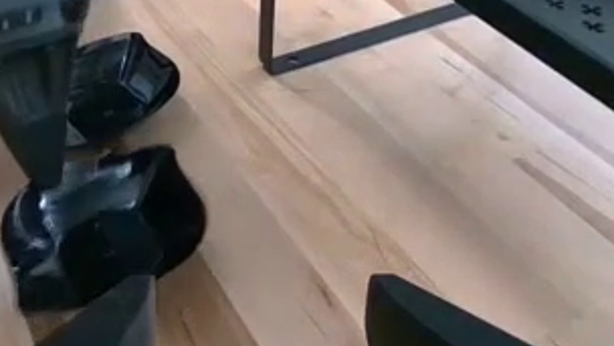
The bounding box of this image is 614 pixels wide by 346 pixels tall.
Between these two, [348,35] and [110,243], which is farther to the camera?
[348,35]

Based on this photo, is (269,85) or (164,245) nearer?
(164,245)

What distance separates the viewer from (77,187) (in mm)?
291

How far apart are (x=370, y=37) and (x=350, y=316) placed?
22.7 cm

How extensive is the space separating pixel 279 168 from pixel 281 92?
0.069 metres

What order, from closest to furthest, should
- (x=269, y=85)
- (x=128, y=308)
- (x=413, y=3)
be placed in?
1. (x=128, y=308)
2. (x=269, y=85)
3. (x=413, y=3)

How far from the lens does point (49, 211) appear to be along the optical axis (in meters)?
0.284

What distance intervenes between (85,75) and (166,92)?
0.049 metres

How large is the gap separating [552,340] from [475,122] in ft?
0.478

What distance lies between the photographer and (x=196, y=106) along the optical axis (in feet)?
1.313

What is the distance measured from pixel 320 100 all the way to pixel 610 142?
6.48 inches

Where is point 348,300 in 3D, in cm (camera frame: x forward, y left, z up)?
(30.5, -1.8, -5.9)

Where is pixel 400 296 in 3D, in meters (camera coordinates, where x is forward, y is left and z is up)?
(0.096, -0.013, -0.018)

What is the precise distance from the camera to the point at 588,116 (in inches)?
16.19

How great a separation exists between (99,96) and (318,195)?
13.5 cm

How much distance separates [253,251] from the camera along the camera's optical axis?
0.322 meters

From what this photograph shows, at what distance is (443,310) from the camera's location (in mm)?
92

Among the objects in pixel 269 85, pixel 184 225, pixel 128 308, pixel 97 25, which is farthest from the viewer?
pixel 97 25

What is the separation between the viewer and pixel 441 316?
9.0 cm

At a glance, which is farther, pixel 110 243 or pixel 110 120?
pixel 110 120

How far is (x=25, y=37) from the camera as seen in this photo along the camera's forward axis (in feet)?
0.785

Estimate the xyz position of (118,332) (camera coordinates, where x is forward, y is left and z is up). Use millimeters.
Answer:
(79, 24, -20)

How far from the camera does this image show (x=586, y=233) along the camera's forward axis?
0.344 metres
